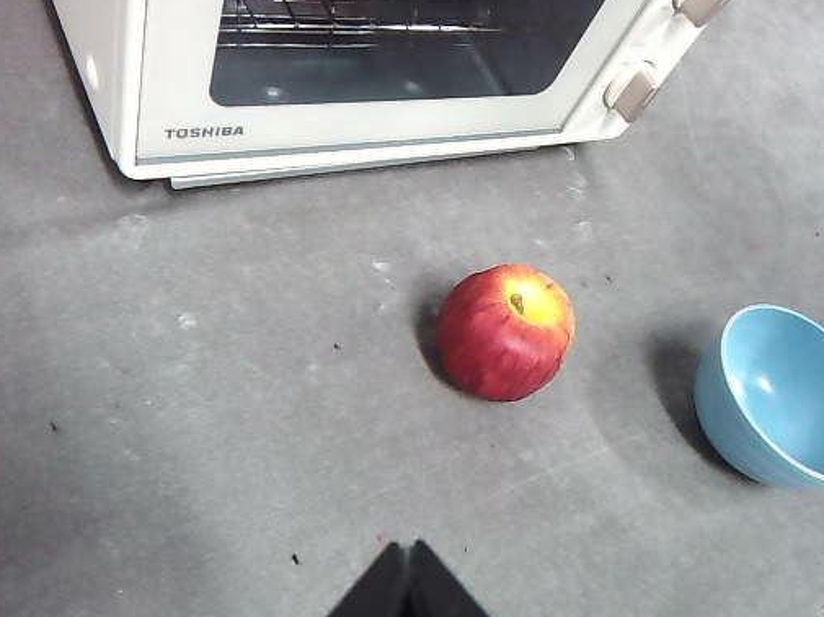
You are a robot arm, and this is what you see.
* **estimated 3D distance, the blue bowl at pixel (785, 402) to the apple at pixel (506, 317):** 9in
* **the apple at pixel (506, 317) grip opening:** 3in
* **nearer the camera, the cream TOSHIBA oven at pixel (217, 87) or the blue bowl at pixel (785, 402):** The cream TOSHIBA oven
